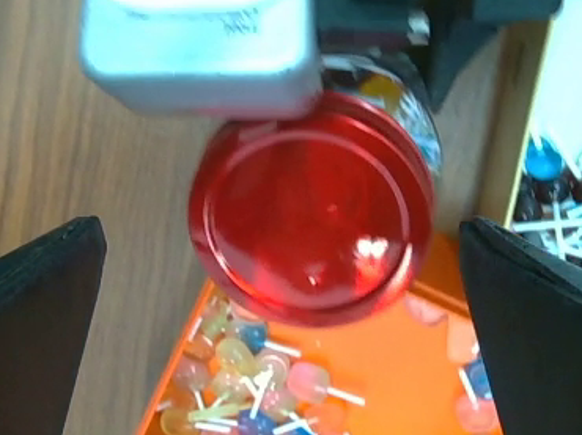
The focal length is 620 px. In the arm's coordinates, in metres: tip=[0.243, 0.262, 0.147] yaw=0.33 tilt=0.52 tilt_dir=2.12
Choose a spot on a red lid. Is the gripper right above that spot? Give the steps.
Red lid: pixel (310, 220)
Where the gripper would land: (279, 222)
Offset right in the picture ≈ 0.008 m
Offset up in the picture ≈ 0.002 m
Picture right, in the arm's axes = (cos(yaw), sin(yaw)) = (cos(0.33), sin(0.33)) = (0.946, 0.324)
Picture up, in the arm's axes = (-sin(yaw), cos(yaw)) = (-0.324, 0.946)
Move = offset right * picture right + offset up * picture up = 0.008 * (0.946, 0.324) + 0.002 * (-0.324, 0.946) = (0.007, 0.004) m
Goal = tip + move = (0.243, 0.262) + (0.007, 0.004) = (0.250, 0.266) m
Distance to move = sqrt(0.007^2 + 0.004^2) = 0.008 m
Lined up (within 0.02 m)? 0.008 < 0.02, so yes
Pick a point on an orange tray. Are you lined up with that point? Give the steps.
Orange tray: pixel (395, 399)
Where the gripper would land: (279, 222)
Offset right in the picture ≈ 0.044 m
Offset up in the picture ≈ -0.168 m
Picture right, in the arm's axes = (cos(yaw), sin(yaw)) = (cos(0.33), sin(0.33)) = (0.946, 0.324)
Picture up, in the arm's axes = (-sin(yaw), cos(yaw)) = (-0.324, 0.946)
Move = offset right * picture right + offset up * picture up = 0.044 * (0.946, 0.324) + (-0.168) * (-0.324, 0.946) = (0.096, -0.145) m
Goal = tip + move = (0.243, 0.262) + (0.096, -0.145) = (0.339, 0.117) m
Distance to move = sqrt(0.096^2 + (-0.145)^2) = 0.174 m
Lined up (within 0.02 m)? 0.174 >= 0.02, so no
